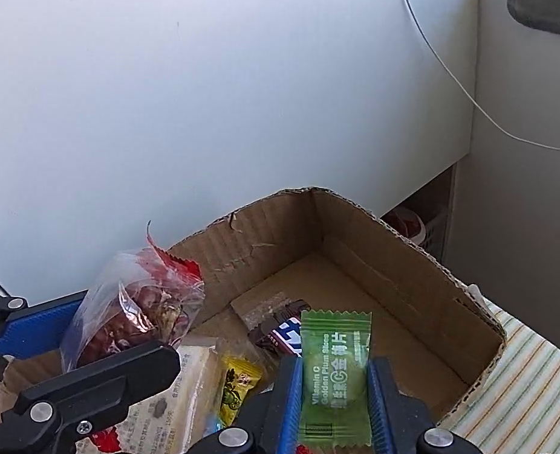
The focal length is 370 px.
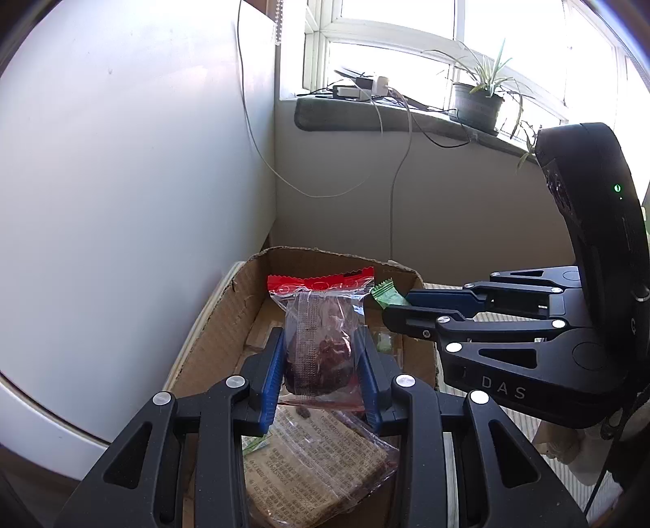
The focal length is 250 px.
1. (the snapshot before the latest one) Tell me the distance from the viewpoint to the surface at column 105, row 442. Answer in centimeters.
11.2 cm
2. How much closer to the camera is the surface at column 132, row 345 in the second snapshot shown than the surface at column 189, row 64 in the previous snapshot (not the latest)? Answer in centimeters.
8.5 cm
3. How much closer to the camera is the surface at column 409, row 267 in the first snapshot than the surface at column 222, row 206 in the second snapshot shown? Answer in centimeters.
14.2 cm
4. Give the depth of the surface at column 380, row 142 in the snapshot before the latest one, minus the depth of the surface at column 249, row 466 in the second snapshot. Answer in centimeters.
31.2 cm
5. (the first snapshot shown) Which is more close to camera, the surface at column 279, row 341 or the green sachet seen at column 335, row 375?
the green sachet seen at column 335, row 375
